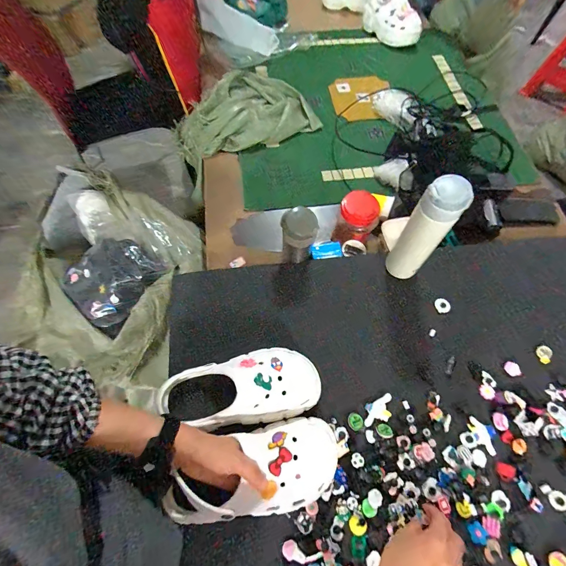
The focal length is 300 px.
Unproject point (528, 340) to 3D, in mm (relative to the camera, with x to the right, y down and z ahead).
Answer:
(464, 108, 571)

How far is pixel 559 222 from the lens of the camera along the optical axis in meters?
0.804

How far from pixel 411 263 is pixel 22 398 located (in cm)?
59.5

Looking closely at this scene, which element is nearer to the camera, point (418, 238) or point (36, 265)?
point (418, 238)

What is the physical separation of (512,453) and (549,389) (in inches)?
5.56

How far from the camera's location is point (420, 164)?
93.6cm

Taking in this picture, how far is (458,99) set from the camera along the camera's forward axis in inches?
38.73

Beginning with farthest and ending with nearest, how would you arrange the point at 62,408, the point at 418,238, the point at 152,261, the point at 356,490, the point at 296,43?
1. the point at 296,43
2. the point at 152,261
3. the point at 418,238
4. the point at 356,490
5. the point at 62,408

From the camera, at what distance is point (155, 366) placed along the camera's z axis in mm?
810

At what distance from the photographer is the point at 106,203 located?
2.935 feet

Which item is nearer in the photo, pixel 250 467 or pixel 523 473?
pixel 250 467

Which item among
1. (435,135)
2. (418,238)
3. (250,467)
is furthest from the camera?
(435,135)

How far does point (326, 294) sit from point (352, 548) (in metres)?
0.415

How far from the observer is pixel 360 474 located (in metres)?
0.472

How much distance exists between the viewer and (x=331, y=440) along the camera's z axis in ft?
1.498

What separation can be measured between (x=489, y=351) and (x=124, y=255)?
85.0cm

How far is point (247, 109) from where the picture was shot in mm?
899

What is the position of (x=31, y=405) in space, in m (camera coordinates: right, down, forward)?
(-0.255, 0.124, 0.306)

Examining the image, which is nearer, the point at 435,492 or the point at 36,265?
the point at 435,492

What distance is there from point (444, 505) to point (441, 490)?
1.9 cm

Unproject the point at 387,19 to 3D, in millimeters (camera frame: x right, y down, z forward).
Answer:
(386, -967, 1109)

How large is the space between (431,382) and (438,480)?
0.487ft

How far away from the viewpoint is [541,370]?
0.546 meters
